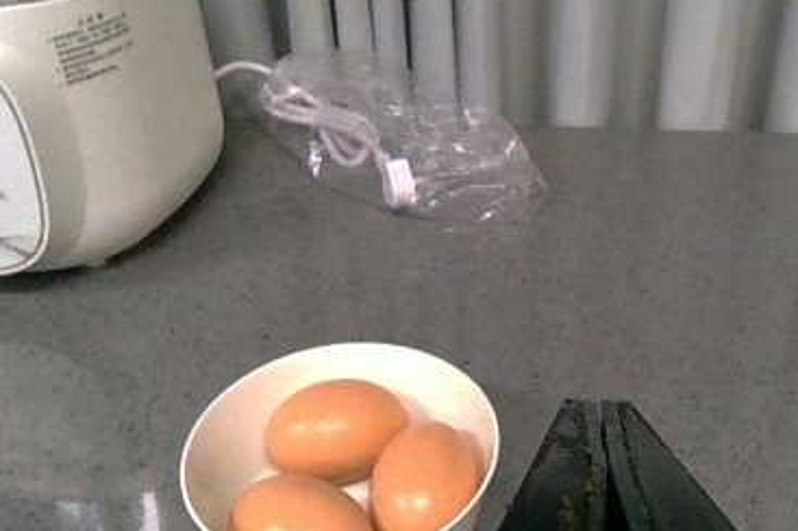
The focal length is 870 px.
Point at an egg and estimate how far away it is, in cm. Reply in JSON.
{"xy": [333, 427], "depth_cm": 34.7}
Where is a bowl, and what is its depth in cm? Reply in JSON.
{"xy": [222, 458], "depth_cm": 34.0}
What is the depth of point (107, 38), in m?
0.452
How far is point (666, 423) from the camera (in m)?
0.404
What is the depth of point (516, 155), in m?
0.594
